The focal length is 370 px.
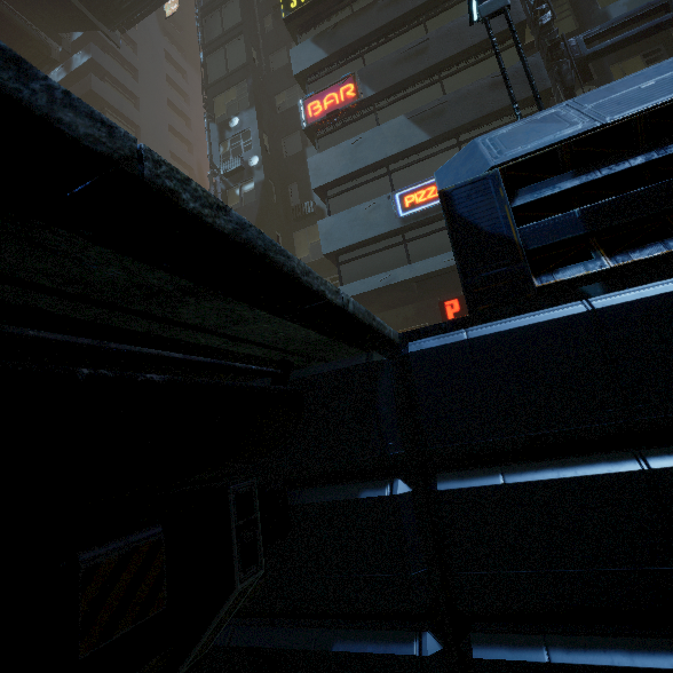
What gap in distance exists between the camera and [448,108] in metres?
13.4

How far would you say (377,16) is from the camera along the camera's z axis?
1537 cm

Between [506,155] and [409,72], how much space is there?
557 inches

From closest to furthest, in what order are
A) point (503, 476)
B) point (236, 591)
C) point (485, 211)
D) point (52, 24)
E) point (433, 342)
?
point (236, 591) < point (503, 476) < point (433, 342) < point (485, 211) < point (52, 24)

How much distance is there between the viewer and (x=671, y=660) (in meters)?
1.84

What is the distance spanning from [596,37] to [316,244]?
1319cm

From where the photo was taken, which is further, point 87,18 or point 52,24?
point 52,24

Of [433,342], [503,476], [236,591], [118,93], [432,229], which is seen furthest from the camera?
[118,93]

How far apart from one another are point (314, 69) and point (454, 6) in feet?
20.1

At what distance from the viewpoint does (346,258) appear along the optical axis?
14389 millimetres

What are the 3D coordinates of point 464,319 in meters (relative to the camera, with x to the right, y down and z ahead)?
(1.04, -0.13, 2.94)

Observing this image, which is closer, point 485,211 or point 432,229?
point 485,211

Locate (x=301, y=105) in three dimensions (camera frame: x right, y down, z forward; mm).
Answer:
(-1496, -10051, 16063)

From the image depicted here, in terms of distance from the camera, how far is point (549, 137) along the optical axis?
10.1 feet

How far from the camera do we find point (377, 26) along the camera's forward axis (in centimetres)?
1529

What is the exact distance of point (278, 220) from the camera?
18656 millimetres

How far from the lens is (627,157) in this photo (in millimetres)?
2716

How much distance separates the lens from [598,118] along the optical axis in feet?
9.73

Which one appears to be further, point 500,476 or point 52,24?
point 52,24

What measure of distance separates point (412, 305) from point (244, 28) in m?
18.7

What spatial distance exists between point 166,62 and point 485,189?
45457 millimetres

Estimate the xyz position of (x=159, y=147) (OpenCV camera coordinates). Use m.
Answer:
(-15.31, -16.46, 32.30)

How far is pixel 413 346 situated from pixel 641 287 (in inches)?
56.4
